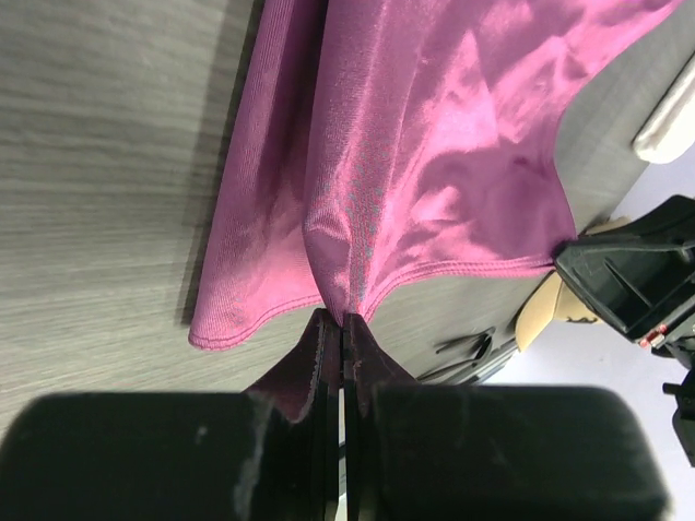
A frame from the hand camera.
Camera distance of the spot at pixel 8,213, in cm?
I'd say 10.0cm.

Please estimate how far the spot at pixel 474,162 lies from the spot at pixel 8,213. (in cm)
Roughly 21.0cm in a straight line.

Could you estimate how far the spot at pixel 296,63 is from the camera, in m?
Looks like 0.129m.

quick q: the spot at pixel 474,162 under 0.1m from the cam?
no

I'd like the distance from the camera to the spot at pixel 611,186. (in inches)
The depth is 22.7in.

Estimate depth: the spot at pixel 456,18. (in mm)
It's roughly 168mm from the lens.

